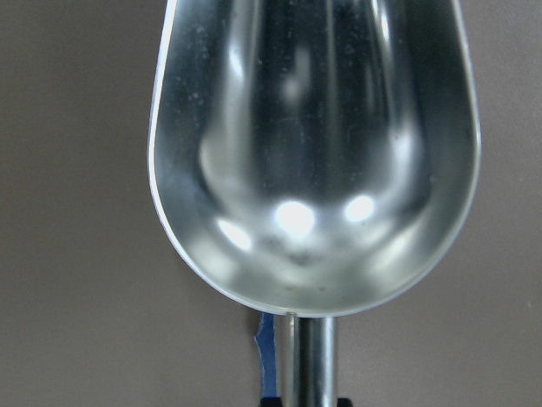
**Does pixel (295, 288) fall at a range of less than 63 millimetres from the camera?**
no

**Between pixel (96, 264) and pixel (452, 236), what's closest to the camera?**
pixel (452, 236)

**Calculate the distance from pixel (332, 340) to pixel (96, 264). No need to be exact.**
119 millimetres

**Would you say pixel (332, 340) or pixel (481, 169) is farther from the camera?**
pixel (481, 169)

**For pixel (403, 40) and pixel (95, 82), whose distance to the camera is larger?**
pixel (95, 82)

